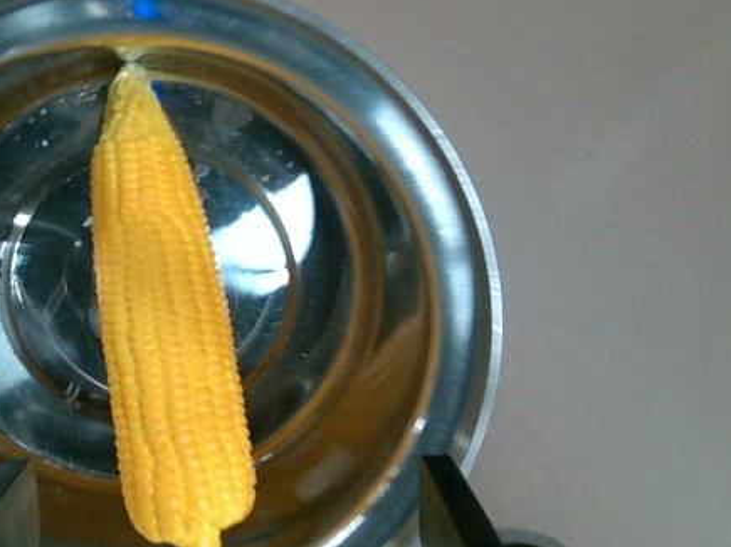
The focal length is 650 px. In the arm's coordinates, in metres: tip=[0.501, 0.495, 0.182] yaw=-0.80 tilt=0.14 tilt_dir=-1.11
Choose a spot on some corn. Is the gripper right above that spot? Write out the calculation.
Corn: at (165, 324)
Going straight down, the gripper lands at: (214, 369)
Error right in the image: about -0.017 m
Error up in the image: about 0.017 m
Image right, in the arm's axes = (cos(yaw), sin(yaw)) = (cos(-0.80), sin(-0.80)) = (0.697, -0.717)
Image up, in the arm's axes = (-sin(yaw), cos(yaw)) = (0.717, 0.697)
Move = error right * image right + error up * image up = -0.017 * (0.697, -0.717) + 0.017 * (0.717, 0.697) = (0.000, 0.024) m
Target = tip + move = (0.501, 0.495) + (0.000, 0.024) = (0.501, 0.519) m
Distance to move = sqrt(0.000^2 + 0.024^2) = 0.024 m
Lined up (within 0.02 m)? 0.024 >= 0.02, so no
